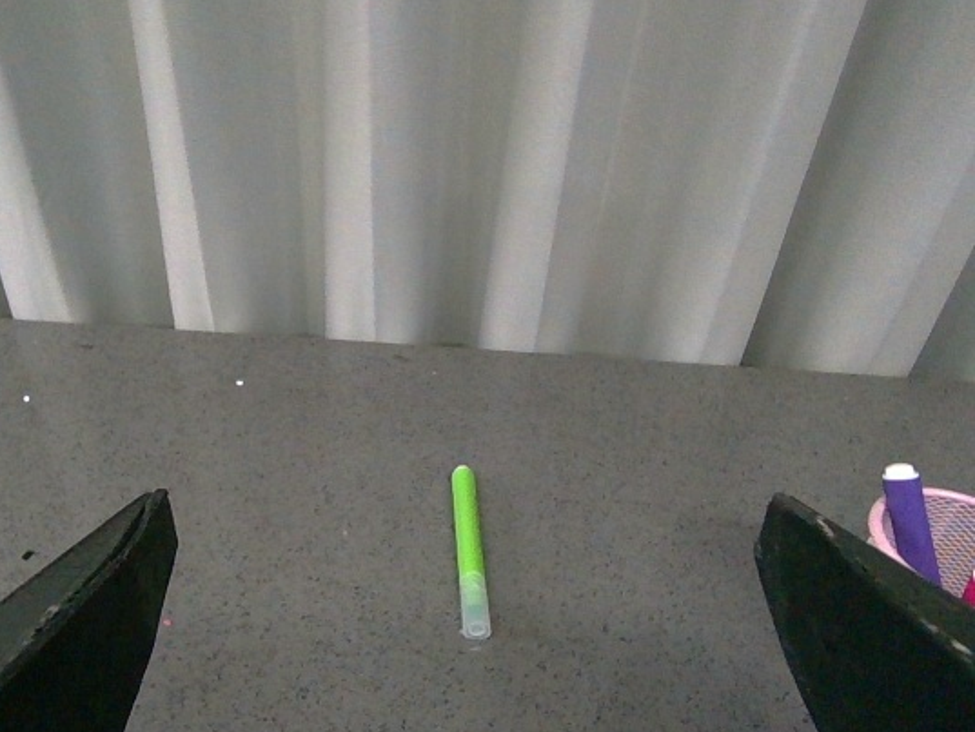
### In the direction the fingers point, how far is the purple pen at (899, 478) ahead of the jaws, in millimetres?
203mm

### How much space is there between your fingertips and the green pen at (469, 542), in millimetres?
364mm

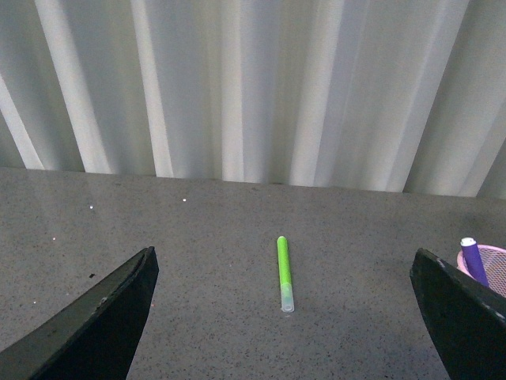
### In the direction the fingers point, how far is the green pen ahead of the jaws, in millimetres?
246mm

